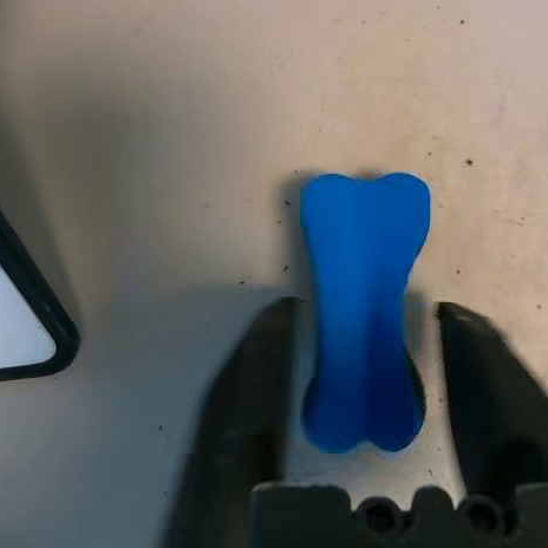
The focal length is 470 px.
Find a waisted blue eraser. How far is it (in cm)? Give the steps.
Position in the image: (364, 224)
Edge pixels: (365, 178), (365, 442)
Size in the image = 442 - 178 = 264 px
Physical size: about 7.0 cm
Depth = focal length * physical size / size in the image = 470 * 7.0 / 264 = 12.5 cm
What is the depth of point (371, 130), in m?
0.136
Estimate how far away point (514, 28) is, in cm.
13.5
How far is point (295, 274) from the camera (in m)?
0.136
